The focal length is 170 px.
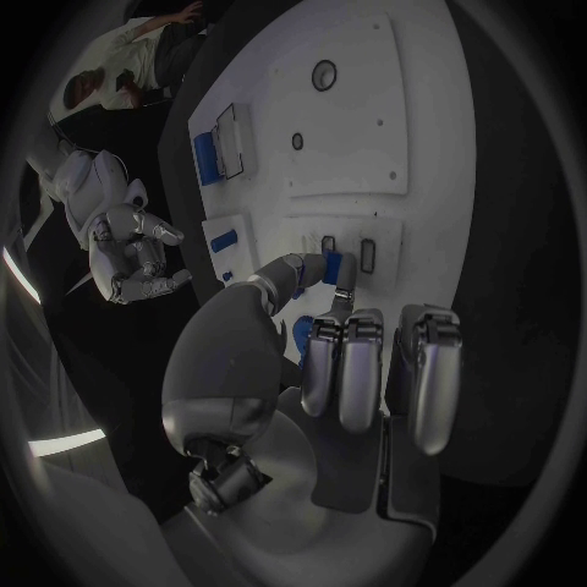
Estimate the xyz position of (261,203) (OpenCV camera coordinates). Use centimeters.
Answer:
(-4.3, -9.0, 19.0)

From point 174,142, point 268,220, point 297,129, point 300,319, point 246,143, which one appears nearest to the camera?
point 297,129

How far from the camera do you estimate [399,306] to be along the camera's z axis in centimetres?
13.4

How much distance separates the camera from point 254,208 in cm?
20.0

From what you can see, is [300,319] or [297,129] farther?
[300,319]

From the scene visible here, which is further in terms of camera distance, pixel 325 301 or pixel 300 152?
pixel 325 301

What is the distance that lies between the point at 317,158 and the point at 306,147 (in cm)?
1.4

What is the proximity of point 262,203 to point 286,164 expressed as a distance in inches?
2.36

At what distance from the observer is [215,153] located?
18.6 centimetres

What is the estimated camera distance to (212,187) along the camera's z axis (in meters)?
0.243

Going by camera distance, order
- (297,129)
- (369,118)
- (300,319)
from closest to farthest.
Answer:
(369,118) → (297,129) → (300,319)

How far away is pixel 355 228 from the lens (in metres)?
0.126

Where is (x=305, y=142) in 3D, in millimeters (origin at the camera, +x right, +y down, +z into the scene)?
(8, -104, 120)

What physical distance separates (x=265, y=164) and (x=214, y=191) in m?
0.134

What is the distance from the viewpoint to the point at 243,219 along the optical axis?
0.676 feet

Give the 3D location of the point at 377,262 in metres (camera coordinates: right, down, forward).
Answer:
(0.066, -0.021, 0.126)

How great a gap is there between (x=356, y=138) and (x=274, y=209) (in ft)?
0.363

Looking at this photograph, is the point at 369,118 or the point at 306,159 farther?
the point at 306,159

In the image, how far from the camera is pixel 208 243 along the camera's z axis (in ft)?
0.992

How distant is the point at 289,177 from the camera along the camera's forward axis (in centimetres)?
14.4

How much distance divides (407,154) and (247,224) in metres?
0.191

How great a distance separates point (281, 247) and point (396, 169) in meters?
0.133

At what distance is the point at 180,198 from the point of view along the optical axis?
37.2cm
